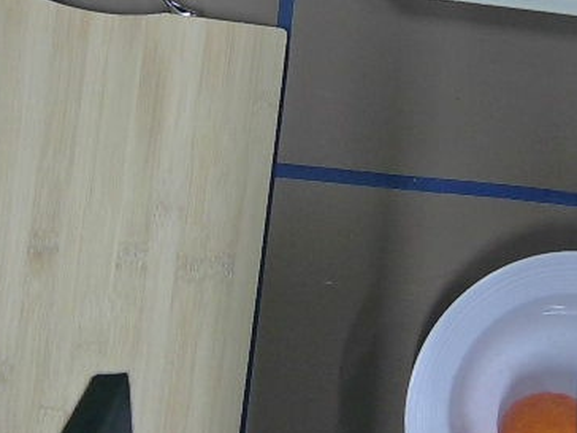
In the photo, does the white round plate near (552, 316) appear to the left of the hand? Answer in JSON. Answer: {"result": false}
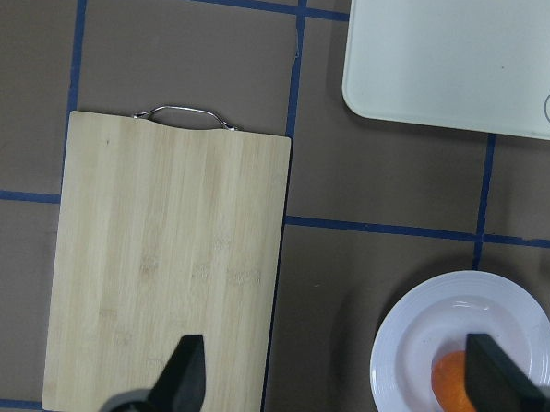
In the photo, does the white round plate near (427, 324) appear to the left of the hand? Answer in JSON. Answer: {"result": false}
